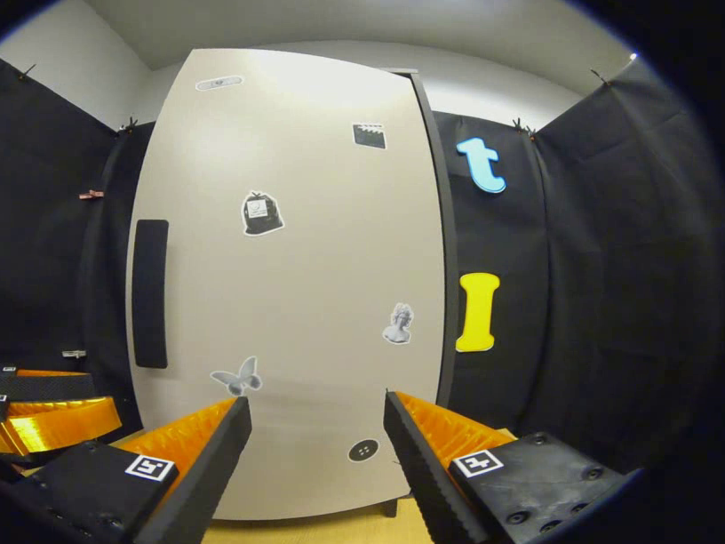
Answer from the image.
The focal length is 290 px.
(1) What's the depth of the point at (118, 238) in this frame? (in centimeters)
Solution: 70 cm
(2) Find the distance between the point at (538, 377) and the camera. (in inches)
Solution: 33 in
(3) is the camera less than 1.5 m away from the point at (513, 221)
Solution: Yes
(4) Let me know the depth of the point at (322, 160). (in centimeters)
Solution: 28 cm
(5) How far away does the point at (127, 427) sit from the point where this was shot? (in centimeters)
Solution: 60 cm
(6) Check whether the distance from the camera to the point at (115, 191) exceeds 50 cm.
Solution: Yes
